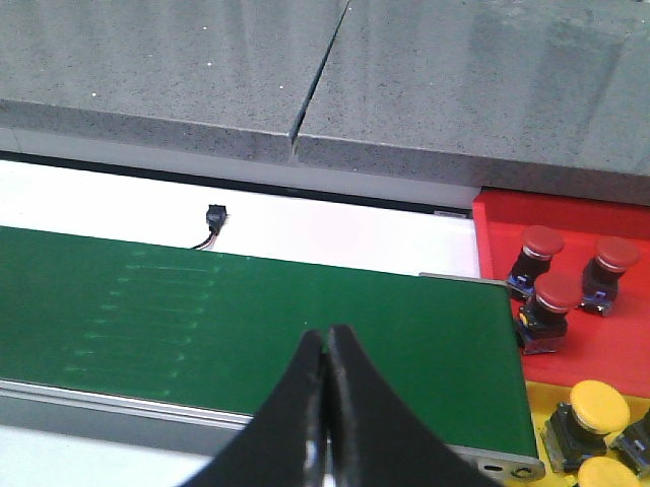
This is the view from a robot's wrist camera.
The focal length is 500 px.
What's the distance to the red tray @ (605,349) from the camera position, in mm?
459mm
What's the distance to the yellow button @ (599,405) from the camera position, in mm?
339mm
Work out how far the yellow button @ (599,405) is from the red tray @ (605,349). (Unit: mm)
140mm
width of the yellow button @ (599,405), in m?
0.035m
